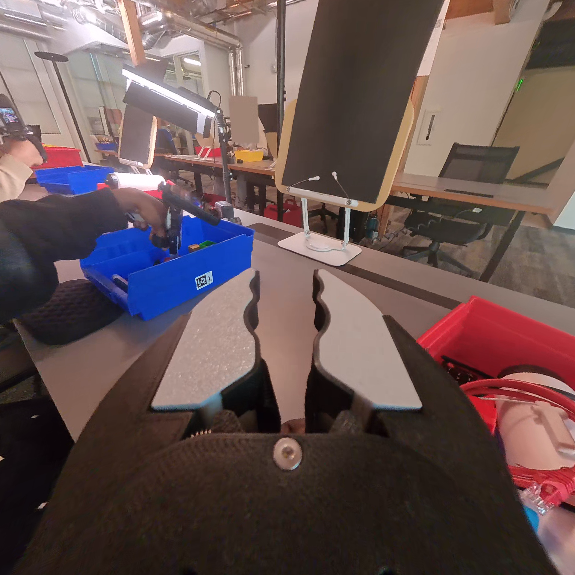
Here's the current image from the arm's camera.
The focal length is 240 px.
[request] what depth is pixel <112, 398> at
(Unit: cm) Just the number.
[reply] 6.4
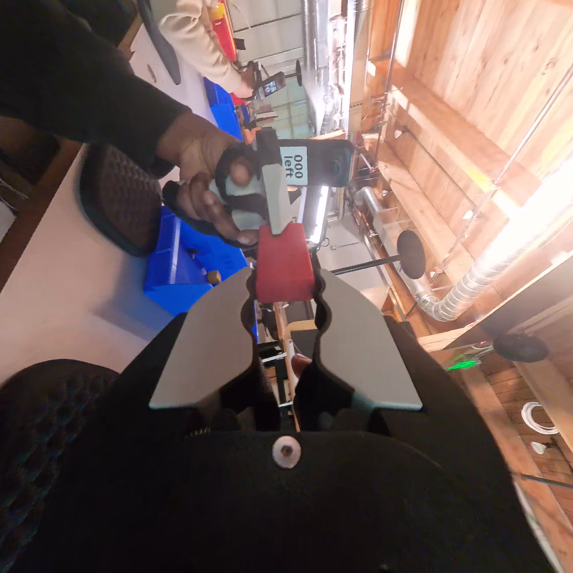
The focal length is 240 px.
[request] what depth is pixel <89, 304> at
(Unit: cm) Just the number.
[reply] 25.7
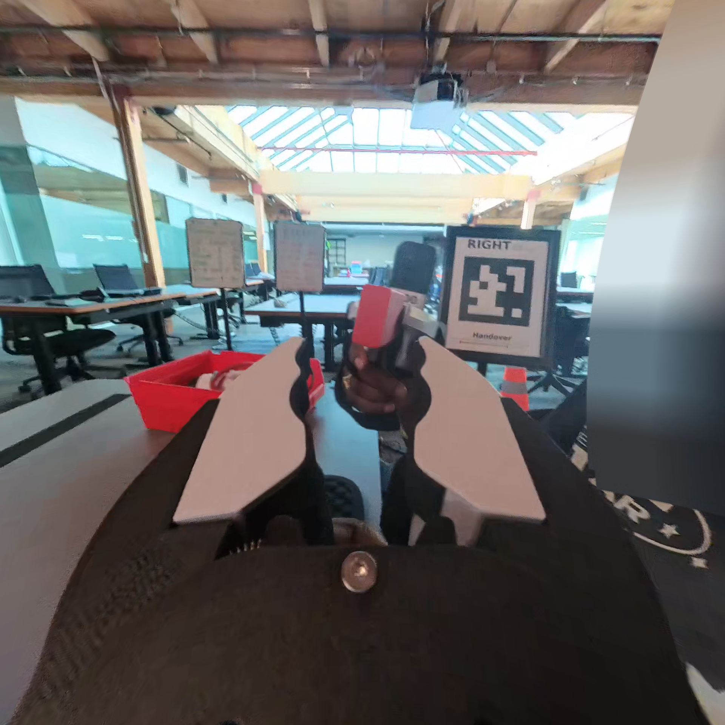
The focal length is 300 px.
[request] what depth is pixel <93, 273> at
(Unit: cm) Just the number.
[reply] 476.7
